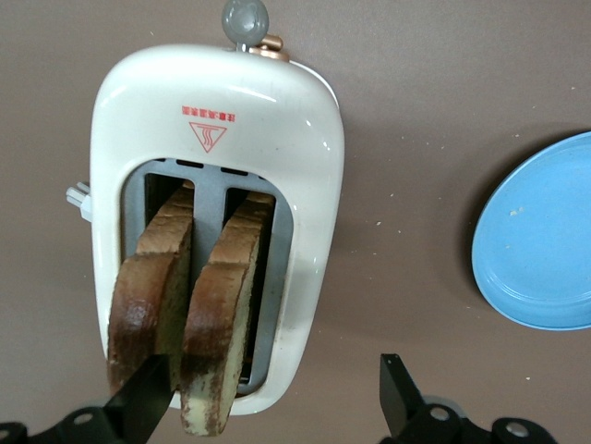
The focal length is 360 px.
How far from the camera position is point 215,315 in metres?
0.14

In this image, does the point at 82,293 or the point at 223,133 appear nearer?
the point at 223,133

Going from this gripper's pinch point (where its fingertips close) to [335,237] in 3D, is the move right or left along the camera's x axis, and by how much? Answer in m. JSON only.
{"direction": "right", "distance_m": 0.047}

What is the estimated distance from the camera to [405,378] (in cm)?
12.7

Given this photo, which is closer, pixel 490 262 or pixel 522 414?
pixel 490 262

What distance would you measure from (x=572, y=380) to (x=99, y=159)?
52.6 cm

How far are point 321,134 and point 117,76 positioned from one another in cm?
9.6

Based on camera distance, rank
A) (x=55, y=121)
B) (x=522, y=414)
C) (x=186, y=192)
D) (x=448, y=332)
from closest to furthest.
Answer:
(x=186, y=192) < (x=55, y=121) < (x=448, y=332) < (x=522, y=414)

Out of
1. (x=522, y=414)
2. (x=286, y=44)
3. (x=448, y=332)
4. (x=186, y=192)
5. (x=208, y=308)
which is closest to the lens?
(x=208, y=308)

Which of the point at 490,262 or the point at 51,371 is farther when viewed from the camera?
the point at 51,371

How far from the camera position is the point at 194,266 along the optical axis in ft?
0.64

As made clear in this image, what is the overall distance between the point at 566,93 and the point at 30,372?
0.66m

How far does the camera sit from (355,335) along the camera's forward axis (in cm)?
40.3

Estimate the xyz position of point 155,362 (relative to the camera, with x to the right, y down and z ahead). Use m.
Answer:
(-0.057, 0.054, 0.141)

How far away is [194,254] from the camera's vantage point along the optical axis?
19.3 centimetres

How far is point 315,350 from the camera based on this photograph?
0.41 meters

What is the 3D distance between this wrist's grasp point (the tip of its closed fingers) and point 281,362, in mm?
55

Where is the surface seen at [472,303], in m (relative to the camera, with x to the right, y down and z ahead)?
(0.186, 0.083, 0.380)

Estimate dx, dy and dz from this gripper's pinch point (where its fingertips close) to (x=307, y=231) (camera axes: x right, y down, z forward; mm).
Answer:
(15, -59, 19)

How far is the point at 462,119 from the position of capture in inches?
12.18

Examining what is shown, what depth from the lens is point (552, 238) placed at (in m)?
0.34

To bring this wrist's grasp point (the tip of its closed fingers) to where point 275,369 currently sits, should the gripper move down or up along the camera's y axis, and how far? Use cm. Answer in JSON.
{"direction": "down", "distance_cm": 2.5}

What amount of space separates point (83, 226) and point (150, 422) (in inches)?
11.74

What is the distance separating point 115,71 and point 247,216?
9.0 cm

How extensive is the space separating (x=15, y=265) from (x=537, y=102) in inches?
21.38

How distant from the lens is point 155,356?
0.14 metres

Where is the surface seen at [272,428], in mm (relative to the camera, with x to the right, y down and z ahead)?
(-34, 267, 469)
